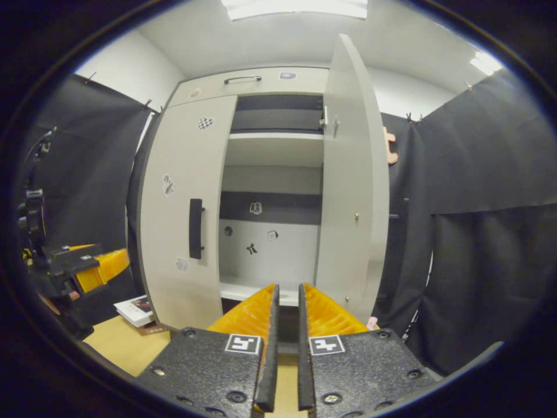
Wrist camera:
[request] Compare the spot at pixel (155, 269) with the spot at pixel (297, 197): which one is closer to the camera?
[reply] the spot at pixel (155, 269)
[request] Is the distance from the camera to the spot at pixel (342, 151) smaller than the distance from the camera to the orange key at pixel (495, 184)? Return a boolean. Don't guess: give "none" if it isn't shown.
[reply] none
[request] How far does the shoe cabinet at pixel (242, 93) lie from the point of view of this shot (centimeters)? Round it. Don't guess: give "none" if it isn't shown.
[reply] 26 cm
